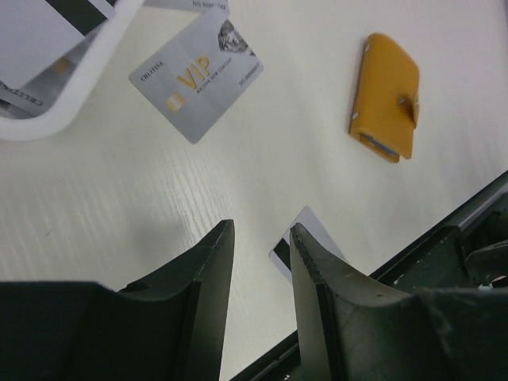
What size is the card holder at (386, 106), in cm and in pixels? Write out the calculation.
True span ~ 11.0 cm
Opposite edges: (378, 153), (397, 44)
Span in pixels = sqrt((397 - 378)**2 + (153 - 44)**2) = 111 px
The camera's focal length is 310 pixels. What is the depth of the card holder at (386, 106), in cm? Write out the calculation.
Distance = focal length * true span / span in pixels = 310 * 11.0 / 111 = 30.7 cm
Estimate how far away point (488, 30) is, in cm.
48.8
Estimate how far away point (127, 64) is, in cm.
17.3
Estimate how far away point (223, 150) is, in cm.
20.5
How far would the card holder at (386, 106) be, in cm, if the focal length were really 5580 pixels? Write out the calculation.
Distance = focal length * true span / span in pixels = 5580 * 11.0 / 111 = 553.0 cm
